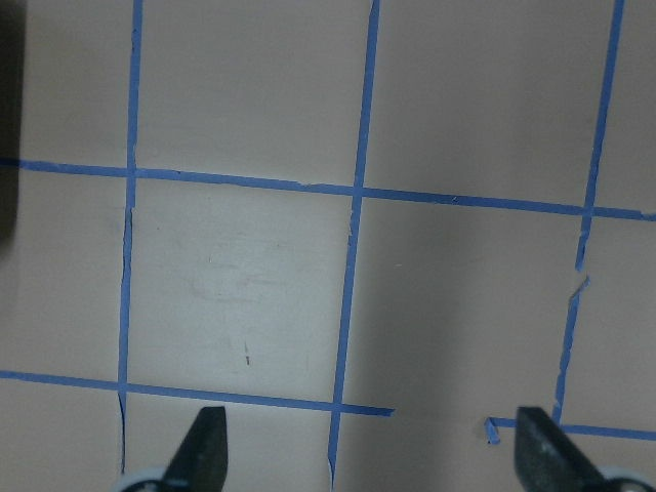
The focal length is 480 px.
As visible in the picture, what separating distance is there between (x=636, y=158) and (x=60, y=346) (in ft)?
2.113

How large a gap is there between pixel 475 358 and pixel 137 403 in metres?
0.382

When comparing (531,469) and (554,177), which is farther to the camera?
(554,177)

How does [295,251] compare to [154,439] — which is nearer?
[295,251]

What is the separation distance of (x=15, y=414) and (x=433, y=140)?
563mm

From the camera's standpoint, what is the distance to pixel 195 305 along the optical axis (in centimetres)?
52.1

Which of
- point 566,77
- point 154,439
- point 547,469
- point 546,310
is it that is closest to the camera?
point 547,469

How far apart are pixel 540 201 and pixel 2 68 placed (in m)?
0.563

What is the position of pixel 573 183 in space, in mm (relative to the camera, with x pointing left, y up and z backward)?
(-241, 62, -488)

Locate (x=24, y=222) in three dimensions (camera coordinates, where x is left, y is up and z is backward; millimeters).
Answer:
(333, 23, -510)

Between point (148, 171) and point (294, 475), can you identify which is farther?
point (294, 475)

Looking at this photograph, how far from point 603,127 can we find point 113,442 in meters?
0.635

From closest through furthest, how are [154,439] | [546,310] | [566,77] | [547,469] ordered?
[547,469] < [566,77] < [546,310] < [154,439]

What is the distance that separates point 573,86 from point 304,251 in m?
0.314

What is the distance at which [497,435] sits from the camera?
0.536 m

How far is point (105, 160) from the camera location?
0.496 metres

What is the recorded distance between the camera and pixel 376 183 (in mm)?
493

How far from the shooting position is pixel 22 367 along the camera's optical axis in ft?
1.771

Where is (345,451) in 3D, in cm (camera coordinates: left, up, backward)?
(-1.1, -23.6, -54.6)

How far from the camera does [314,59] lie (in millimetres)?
472

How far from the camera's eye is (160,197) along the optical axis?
50.1 centimetres

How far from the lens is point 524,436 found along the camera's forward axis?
134 millimetres

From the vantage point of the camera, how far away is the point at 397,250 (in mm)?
505
